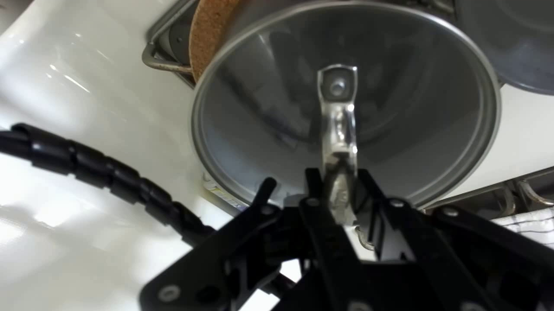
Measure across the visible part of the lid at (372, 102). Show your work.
Real span ≈ 15.1 cm
Edge pixels: (194, 102), (499, 103)
Span in pixels = sqrt((499 - 194)^2 + (103 - 102)^2) = 305 px
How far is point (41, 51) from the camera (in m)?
0.270
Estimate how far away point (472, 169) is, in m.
0.185
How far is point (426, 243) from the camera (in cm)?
9.5
